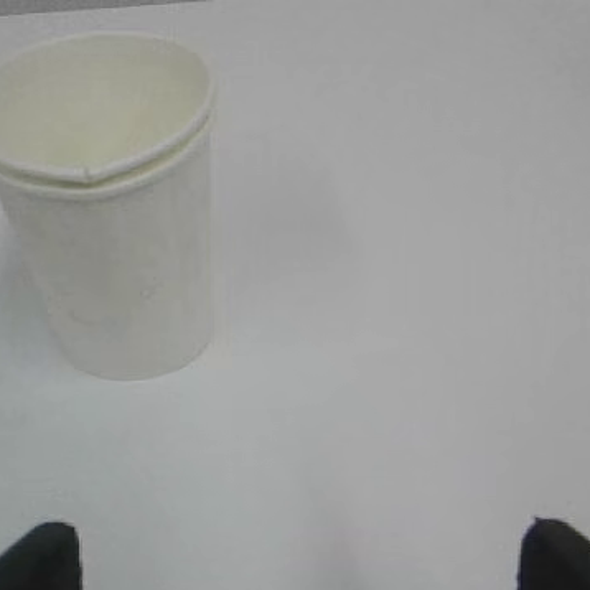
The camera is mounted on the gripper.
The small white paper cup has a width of 0.06 meters.
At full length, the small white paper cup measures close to 0.10 meters.
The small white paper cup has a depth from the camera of 0.20 meters.
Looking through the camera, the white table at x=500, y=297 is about 0.29 meters away.
